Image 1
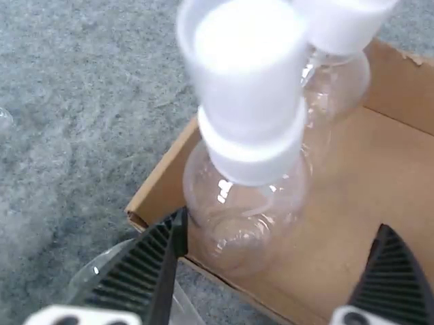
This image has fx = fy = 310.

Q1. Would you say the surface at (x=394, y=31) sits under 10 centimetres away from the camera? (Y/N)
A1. N

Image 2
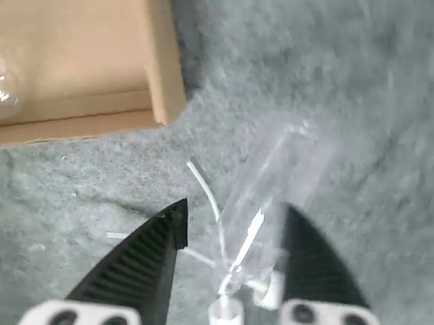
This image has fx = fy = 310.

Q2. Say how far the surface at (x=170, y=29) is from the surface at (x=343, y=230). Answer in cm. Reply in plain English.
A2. About 16.1 centimetres.

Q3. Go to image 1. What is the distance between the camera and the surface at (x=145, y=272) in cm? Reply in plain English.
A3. Roughly 9.5 centimetres from the viewpoint.

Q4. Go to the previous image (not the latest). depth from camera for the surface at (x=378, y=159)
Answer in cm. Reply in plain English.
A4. I'd estimate 20.6 centimetres.

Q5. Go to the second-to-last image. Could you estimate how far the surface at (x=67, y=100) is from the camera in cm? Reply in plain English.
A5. The depth is 24.3 centimetres.

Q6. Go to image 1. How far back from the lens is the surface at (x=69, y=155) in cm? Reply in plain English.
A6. Its depth is about 22.1 centimetres.

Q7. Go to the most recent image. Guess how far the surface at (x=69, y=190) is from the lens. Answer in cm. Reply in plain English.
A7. That's 20.4 centimetres.

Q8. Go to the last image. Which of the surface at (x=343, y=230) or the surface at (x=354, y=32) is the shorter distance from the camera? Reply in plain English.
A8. The surface at (x=354, y=32) is in front.

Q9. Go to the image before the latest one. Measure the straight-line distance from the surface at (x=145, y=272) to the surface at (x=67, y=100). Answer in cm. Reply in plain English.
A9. That's roughly 19.5 centimetres.

